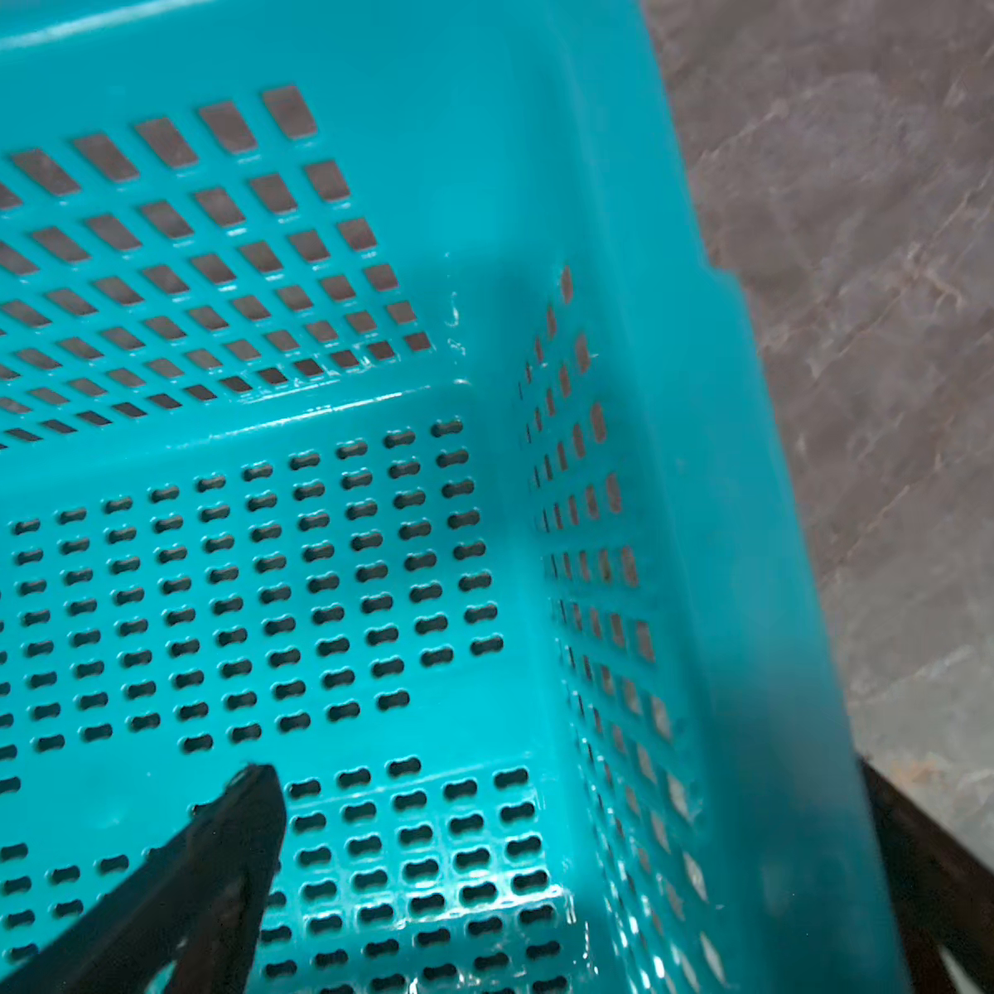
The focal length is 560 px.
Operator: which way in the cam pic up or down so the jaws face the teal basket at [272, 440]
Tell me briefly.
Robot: The gripper should go up.
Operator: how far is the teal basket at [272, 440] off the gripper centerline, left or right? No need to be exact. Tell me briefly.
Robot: Roughly 9 cm to the left.
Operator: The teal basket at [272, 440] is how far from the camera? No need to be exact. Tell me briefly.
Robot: Looks like 17 cm.
